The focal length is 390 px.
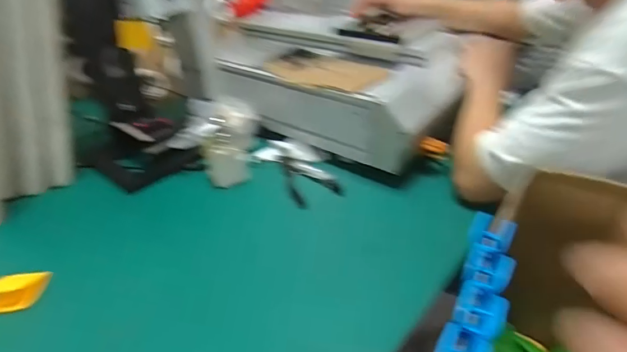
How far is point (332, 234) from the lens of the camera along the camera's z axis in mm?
631

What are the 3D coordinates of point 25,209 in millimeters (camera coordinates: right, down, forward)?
(-464, 54, 625)

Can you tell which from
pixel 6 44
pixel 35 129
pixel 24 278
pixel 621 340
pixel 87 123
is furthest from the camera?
pixel 87 123

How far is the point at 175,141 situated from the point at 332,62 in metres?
0.318

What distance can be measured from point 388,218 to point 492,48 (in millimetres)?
384

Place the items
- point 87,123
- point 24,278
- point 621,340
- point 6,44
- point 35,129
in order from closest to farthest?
point 621,340 < point 24,278 < point 6,44 < point 35,129 < point 87,123

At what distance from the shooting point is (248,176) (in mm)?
691

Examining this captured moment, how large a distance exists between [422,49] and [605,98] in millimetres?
293

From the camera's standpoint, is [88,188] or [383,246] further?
[88,188]

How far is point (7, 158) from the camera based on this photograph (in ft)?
2.072

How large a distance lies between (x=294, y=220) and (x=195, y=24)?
1.307 feet

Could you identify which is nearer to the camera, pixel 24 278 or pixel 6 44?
pixel 24 278

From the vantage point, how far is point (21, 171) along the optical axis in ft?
2.106

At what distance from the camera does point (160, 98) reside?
93.1cm

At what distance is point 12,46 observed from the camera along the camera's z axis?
1.854ft

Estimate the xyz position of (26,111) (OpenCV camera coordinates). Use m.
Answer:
(-0.452, -0.102, 0.609)

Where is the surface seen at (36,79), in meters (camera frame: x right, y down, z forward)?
(-0.426, -0.148, 0.597)

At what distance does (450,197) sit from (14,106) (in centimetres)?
69.4

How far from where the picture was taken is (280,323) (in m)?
0.595

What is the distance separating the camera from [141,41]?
2.322 feet

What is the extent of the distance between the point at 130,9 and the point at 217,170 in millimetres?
320

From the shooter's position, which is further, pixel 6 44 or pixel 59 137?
pixel 59 137

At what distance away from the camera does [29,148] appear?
2.081 feet
